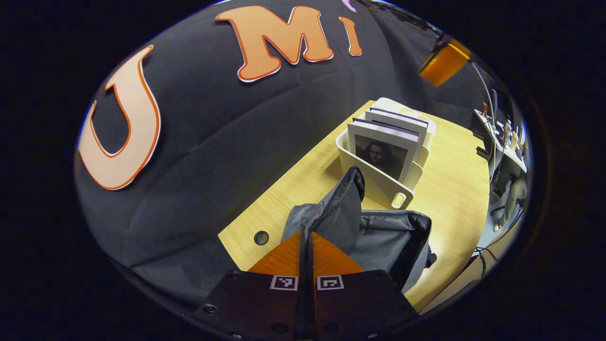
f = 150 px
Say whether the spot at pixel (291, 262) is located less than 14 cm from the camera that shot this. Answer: yes
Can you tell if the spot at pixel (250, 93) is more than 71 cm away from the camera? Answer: no
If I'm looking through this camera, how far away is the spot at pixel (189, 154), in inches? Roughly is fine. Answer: approx. 10 in
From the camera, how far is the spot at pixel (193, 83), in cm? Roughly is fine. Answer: approx. 18 cm
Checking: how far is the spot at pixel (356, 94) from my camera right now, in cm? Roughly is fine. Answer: approx. 64 cm
